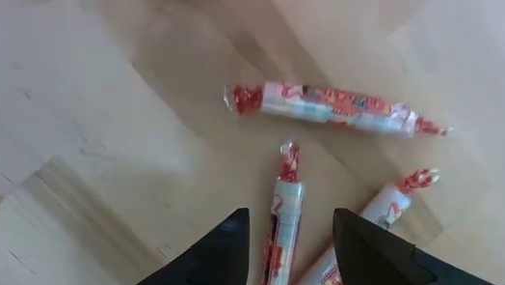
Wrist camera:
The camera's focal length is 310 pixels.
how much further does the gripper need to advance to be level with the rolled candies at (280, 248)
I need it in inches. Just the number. 0.5
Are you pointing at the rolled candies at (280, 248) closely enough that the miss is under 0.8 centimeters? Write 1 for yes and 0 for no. 0
